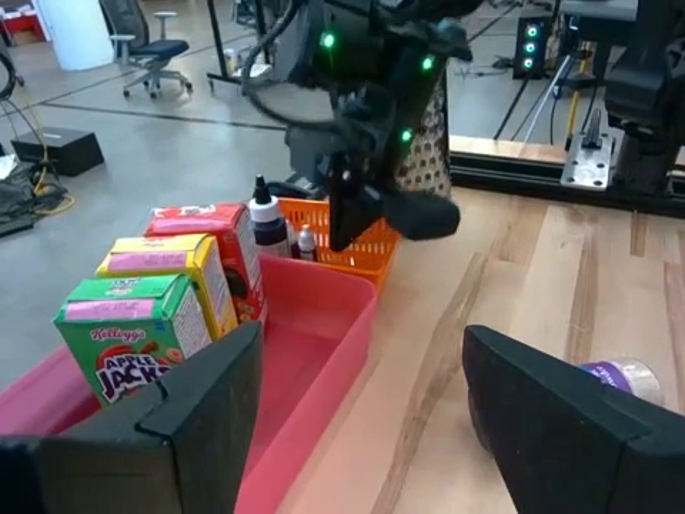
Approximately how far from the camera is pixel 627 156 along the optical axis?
0.535 meters

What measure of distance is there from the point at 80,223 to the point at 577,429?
2.744 m

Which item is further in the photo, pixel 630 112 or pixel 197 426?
pixel 630 112

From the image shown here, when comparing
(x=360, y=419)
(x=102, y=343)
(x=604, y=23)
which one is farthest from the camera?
(x=604, y=23)

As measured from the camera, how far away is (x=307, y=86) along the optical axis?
34.1 centimetres

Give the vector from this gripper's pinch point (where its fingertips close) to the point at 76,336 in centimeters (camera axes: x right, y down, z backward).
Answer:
(-16.5, 2.7, -15.8)

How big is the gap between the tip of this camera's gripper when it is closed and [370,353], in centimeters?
28.9

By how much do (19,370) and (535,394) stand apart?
194.0cm

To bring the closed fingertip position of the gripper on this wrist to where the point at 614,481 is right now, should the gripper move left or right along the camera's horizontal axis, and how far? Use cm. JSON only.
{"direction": "right", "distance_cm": 3.0}

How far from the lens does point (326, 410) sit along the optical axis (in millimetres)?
320

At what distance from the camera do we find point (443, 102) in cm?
48.9

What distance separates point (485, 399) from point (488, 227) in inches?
18.58

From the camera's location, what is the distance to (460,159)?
663mm

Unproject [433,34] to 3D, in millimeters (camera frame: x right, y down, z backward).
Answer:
(68, -169, -355)

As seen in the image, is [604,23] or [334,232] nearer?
[334,232]

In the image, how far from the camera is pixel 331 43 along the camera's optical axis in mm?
317

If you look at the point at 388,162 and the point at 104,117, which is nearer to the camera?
the point at 388,162

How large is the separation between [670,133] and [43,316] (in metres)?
2.066

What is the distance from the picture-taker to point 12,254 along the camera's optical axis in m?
2.198

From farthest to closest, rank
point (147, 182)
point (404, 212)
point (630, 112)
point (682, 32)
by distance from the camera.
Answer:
point (147, 182) → point (630, 112) → point (682, 32) → point (404, 212)

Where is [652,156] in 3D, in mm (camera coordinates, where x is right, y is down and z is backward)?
(341, -111, -520)

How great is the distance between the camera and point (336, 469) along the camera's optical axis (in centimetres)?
30.7

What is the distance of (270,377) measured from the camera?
37.4 centimetres

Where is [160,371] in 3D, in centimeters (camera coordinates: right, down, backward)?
(-11.4, 7.2, -28.3)

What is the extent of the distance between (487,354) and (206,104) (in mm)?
4215

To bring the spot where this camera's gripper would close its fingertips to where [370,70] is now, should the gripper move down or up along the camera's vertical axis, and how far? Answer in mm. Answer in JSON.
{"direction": "up", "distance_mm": 158}

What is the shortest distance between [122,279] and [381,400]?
8.03 inches
